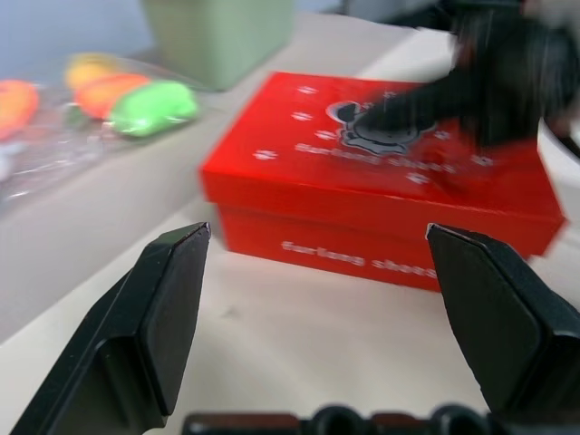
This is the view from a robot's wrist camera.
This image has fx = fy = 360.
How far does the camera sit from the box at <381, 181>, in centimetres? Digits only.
18.9

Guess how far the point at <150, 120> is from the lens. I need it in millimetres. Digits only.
355

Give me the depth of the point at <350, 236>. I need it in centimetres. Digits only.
20.9

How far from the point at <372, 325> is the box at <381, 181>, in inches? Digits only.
3.3

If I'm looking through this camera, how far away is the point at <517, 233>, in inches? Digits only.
6.9

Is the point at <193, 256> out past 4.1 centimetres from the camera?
yes

